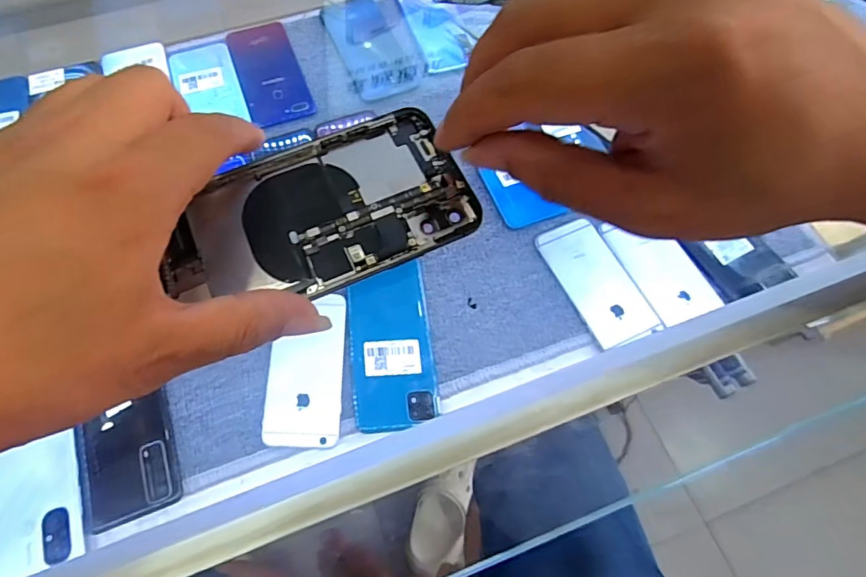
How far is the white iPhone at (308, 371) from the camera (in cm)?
45.8
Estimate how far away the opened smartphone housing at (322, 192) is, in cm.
22.2
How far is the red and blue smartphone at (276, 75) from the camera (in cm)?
61.0
